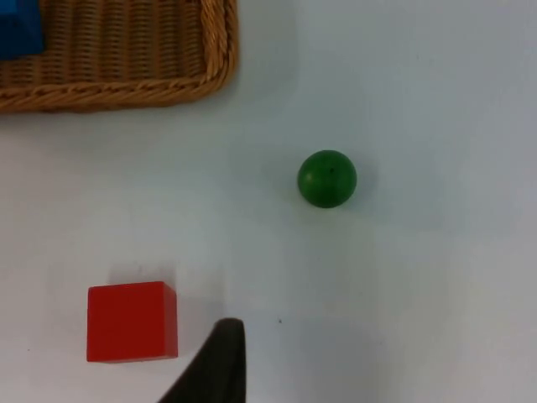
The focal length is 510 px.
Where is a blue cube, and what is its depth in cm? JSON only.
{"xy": [21, 34], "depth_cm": 40.1}
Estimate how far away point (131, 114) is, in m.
0.432
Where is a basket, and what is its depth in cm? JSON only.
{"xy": [116, 54], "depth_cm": 43.4}
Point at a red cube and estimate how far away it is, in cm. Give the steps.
Pixel: (131, 316)
Endpoints: (87, 323), (176, 320)
Apparent size = √((176 − 87)² + (323 − 320)²) = 89 px
Real size ≈ 6.1 cm
Distance = focal length × real size / apparent size = 510 × 6.1 / 89 = 35.0 cm
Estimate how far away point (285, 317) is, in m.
0.377
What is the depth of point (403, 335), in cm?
37.2
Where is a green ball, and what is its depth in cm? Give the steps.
Pixel: (327, 175)
Endpoints: (298, 179), (356, 179)
Apparent size = 356 − 298 = 58 px
Real size ≈ 4.3 cm
Distance = focal length × real size / apparent size = 510 × 4.3 / 58 = 37.8 cm
